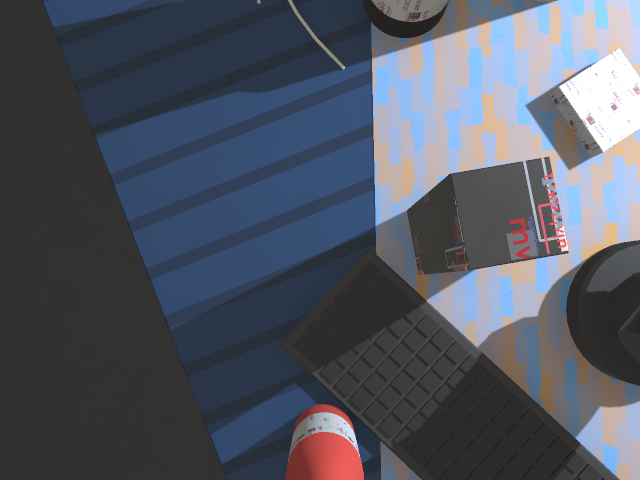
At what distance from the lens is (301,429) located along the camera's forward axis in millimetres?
536

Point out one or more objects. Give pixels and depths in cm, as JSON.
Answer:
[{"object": "box", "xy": [601, 103], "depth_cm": 60.4}]

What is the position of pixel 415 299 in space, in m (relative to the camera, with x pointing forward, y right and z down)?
(0.604, 0.094, 0.058)

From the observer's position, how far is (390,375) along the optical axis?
0.596 meters

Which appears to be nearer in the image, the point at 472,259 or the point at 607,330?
the point at 472,259

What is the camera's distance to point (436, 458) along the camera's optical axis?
0.590 metres

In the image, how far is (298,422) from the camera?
0.584 m

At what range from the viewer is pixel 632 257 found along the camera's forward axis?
0.585 m

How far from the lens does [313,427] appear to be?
0.516 metres

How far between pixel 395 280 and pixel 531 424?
18.9cm

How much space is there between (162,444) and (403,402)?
0.770 m

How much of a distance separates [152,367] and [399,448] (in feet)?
2.464

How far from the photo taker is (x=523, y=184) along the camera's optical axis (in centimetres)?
41.4

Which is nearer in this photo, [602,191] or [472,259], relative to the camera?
[472,259]

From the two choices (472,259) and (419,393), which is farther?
(419,393)

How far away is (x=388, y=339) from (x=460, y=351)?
71 mm

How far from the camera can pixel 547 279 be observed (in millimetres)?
618

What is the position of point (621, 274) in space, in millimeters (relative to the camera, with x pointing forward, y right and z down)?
(584, 285, 33)
